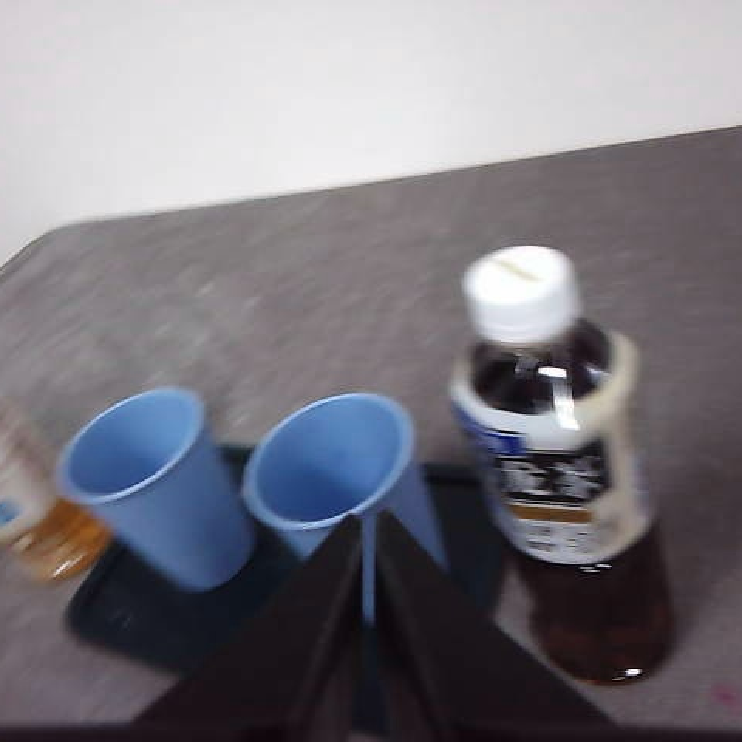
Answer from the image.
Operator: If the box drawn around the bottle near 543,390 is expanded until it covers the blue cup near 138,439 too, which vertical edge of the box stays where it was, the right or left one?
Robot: right
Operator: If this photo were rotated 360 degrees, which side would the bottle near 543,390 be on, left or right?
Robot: right
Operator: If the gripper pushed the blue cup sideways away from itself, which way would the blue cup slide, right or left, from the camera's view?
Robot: left
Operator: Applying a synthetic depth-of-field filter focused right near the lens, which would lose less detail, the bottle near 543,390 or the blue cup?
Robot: the bottle
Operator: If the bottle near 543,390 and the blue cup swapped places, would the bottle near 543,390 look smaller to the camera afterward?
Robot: yes
